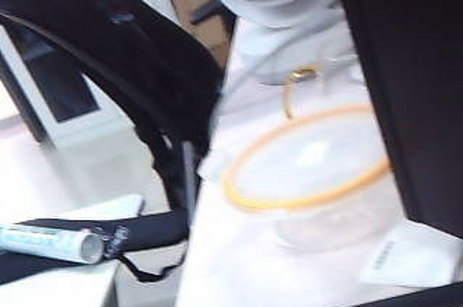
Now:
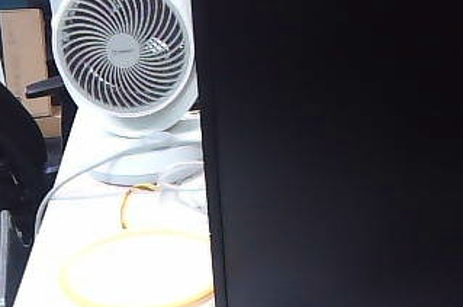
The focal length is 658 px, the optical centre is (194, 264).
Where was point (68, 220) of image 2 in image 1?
[239, 131]
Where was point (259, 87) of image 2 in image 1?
out of view
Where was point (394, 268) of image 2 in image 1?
out of view
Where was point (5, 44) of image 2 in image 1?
out of view
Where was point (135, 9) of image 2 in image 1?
out of view
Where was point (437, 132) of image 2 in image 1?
out of view
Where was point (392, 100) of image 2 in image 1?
out of view
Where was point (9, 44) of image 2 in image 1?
out of view
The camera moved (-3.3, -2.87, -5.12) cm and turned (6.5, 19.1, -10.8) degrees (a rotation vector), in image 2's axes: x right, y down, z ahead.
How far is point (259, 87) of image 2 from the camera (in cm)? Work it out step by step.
Same point in image 1: out of view, so can't triangulate
Estimated depth ≈ 39.1 cm
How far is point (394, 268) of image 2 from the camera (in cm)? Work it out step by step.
Same point in image 1: out of view, so can't triangulate
Estimated depth ≈ 36.5 cm
